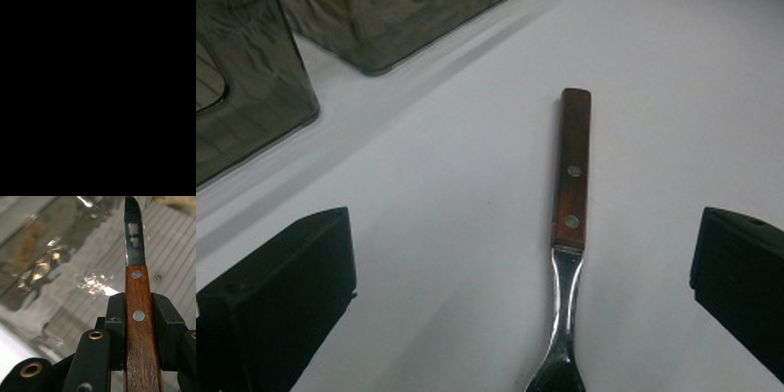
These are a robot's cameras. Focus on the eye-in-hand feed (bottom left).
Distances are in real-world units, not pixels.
how far the spot at (55, 313) from the spot at (152, 256) 0.136 m.
Tell me the distance from the viewpoint to the spot at (152, 256). 0.215 m.
Please verify whether the lens is less than 0.4 m from the spot at (114, 256). Return a boolean. True
